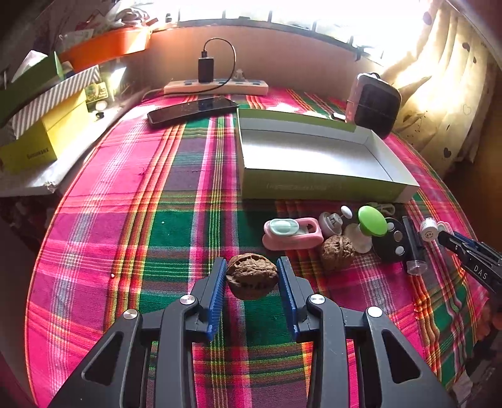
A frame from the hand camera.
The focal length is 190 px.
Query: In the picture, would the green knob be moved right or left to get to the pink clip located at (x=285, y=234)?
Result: left
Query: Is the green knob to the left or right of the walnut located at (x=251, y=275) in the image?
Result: right
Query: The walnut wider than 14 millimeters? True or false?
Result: true
